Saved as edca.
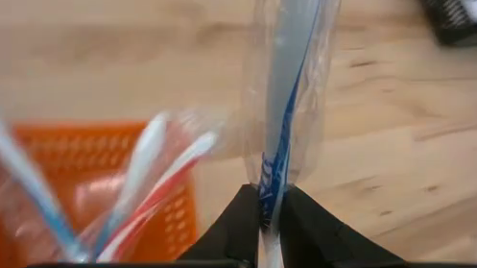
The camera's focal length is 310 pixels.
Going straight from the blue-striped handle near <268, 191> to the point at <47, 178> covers 16 cm.
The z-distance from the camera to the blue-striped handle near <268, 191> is 10 cm.
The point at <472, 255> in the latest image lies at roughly 33 cm from the camera.
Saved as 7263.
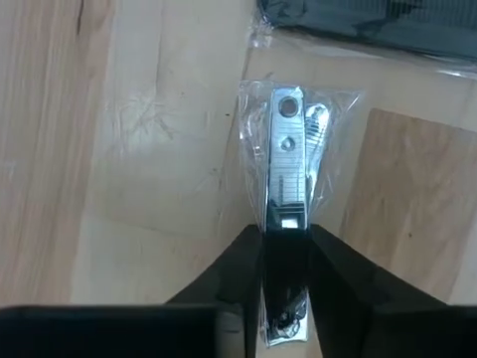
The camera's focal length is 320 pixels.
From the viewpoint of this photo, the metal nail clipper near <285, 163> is 10 cm away.
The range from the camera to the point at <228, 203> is 11 cm.
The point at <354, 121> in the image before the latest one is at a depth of 33 cm.
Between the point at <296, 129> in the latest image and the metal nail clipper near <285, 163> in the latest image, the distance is 1 cm.
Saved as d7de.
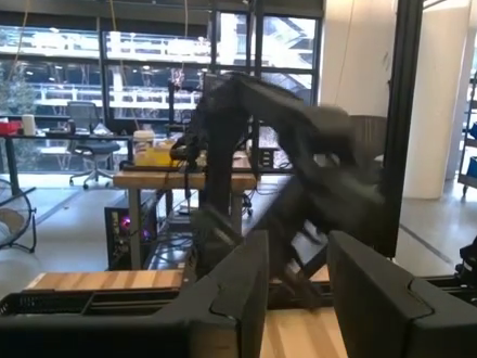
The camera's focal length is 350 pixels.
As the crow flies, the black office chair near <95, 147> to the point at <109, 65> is 101 cm.
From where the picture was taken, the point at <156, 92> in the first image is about 26 cm away.
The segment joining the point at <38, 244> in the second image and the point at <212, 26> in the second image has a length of 10 cm.
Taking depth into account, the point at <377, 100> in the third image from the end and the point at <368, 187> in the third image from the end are 11 cm apart.
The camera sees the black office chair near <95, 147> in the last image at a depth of 450 cm.
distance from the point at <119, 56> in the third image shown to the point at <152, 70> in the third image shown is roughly 42 cm
